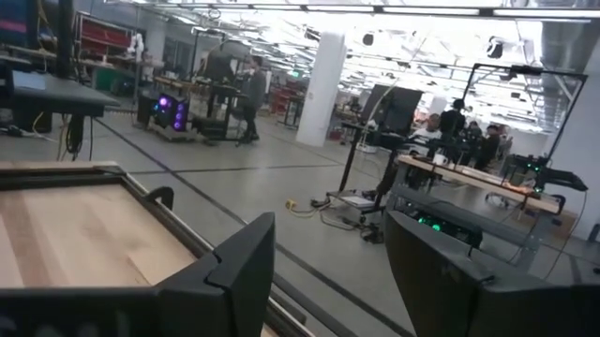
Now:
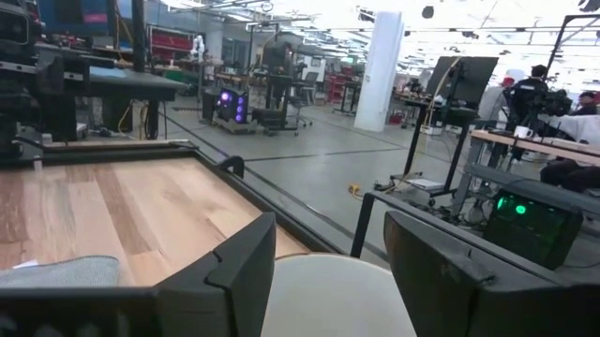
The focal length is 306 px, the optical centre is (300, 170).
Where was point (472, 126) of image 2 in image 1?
[399, 151]
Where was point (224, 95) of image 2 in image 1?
[162, 101]
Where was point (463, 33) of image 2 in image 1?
[398, 62]
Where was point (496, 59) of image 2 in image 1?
[421, 92]
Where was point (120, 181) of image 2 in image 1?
[31, 214]
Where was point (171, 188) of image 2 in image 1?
[91, 222]
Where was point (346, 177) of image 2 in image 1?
[285, 192]
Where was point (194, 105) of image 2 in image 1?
[128, 107]
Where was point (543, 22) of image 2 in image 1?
[461, 62]
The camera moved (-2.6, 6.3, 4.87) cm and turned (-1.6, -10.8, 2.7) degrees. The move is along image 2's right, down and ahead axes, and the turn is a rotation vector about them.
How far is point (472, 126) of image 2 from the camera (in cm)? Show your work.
Match in image 1: (399, 151)
Lens distortion: small
Without the rotation = (399, 151) rotated by (1.6, 10.8, -2.7) degrees = (467, 134)
Parallax in y = 134 − 126 = 8 px, too small to triangulate
Depth by eye ≈ 298.9 cm
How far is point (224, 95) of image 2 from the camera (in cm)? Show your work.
Match in image 1: (162, 101)
Lens distortion: small
Without the rotation = (162, 101) rotated by (1.6, 10.8, -2.7) degrees = (223, 102)
Parallax in y = 102 − 95 = 7 px, too small to triangulate
Depth by eye ≈ 493.2 cm
